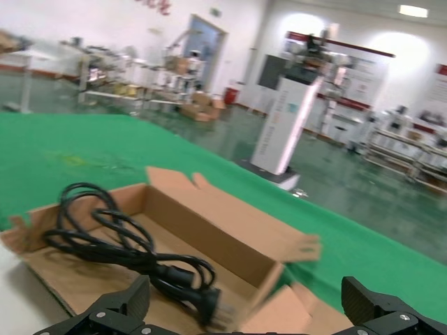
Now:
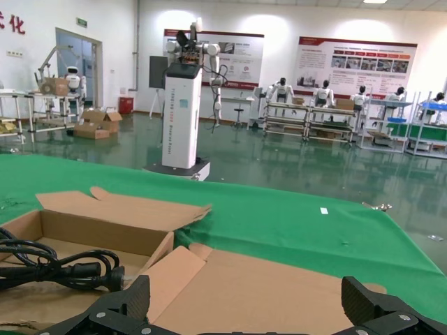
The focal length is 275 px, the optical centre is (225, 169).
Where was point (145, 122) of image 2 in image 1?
[242, 116]
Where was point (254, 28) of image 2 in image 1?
[386, 46]
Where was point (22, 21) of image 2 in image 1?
[169, 4]
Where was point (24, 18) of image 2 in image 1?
[171, 2]
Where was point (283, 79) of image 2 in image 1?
[403, 108]
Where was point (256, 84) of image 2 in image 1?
[368, 106]
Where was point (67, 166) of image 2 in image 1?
[174, 142]
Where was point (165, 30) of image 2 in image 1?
[289, 32]
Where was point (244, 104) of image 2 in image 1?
[348, 124]
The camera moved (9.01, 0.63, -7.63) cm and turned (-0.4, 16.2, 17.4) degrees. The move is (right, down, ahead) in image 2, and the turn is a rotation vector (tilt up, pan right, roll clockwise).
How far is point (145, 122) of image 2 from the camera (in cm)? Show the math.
In image 1: (242, 116)
Lens distortion: small
Without the rotation = (242, 116) rotated by (0.4, -16.2, -17.4) degrees = (147, 122)
Shift in x = 147 - 145 = 2 px, too small to triangulate
Depth ≈ 635.1 cm
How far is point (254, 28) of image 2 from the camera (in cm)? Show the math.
In image 1: (386, 46)
Lens distortion: small
Without the rotation = (386, 46) rotated by (0.4, -16.2, -17.4) degrees = (257, 28)
Shift in x = 257 - 254 = 3 px, too small to triangulate
Depth ≈ 626.0 cm
